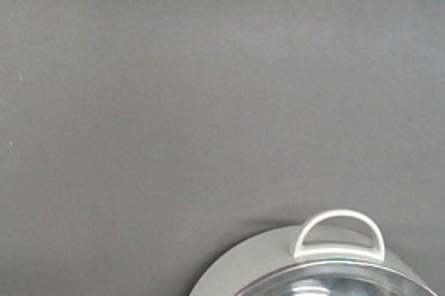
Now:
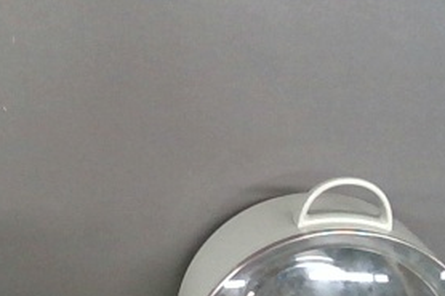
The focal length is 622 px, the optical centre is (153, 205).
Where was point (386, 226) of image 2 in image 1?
[379, 256]
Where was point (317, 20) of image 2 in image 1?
[311, 60]
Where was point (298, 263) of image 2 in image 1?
[295, 293]
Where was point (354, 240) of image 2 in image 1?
[348, 270]
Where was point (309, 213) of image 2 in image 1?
[304, 244]
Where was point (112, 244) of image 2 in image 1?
[114, 274]
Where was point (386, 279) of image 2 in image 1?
out of view
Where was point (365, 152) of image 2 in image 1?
[359, 186]
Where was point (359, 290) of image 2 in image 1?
out of view
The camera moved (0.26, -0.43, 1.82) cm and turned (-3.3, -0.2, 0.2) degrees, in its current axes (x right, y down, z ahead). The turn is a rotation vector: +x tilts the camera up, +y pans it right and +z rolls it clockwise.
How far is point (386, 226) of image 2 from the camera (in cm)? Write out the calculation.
In image 1: (379, 256)
Lens distortion: small
With the camera's turn undone = (379, 256) rotated by (3.3, 0.2, -0.2) degrees = (381, 219)
Parallax in y = 219 - 226 = -7 px, too small to triangulate
Depth by eye ≈ 46.7 cm
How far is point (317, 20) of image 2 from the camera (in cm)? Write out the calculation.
In image 1: (311, 60)
Lens distortion: small
With the camera's turn undone = (311, 60) rotated by (3.3, 0.2, -0.2) degrees = (315, 21)
Parallax in x = 315 - 317 = -2 px, too small to triangulate
Depth by eye ≈ 54.4 cm
